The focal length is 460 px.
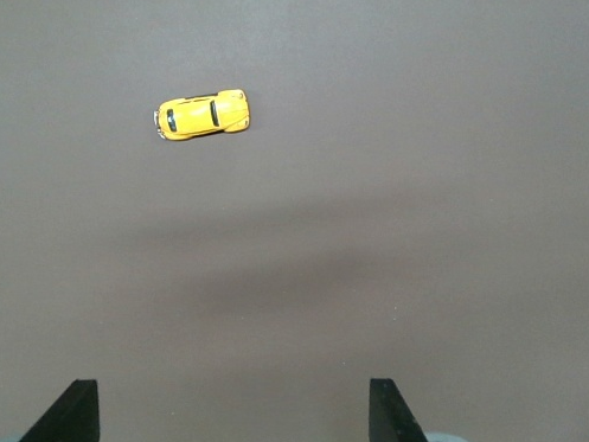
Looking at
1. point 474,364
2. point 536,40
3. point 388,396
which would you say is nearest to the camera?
point 388,396

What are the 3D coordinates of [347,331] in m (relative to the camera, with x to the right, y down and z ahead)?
(0.070, 0.147, 0.621)

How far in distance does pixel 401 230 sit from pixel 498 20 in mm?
267

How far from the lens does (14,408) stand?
0.618 m

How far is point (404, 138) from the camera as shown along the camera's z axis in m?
0.561

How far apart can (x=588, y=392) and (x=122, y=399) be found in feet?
2.134

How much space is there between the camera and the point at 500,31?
537 millimetres

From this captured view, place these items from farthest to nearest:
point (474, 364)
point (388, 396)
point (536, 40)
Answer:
point (474, 364) → point (536, 40) → point (388, 396)

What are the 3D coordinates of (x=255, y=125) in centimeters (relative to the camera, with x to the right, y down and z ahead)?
(-4.7, -11.5, 54.5)

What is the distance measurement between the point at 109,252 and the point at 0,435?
326mm

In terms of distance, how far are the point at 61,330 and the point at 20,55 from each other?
1.145ft

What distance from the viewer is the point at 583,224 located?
60.5 cm

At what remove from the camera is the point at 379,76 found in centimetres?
54.0

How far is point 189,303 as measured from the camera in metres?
0.597

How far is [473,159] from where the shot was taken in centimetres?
57.4

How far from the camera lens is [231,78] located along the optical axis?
529 mm

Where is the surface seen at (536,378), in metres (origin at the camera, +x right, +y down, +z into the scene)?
(0.334, 0.218, 0.658)

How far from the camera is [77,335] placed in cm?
59.7

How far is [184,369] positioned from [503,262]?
44.5 centimetres

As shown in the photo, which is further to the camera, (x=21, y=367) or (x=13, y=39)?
(x=21, y=367)

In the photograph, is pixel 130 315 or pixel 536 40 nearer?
pixel 536 40

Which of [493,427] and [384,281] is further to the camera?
[493,427]

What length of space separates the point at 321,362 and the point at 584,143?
43.0 centimetres
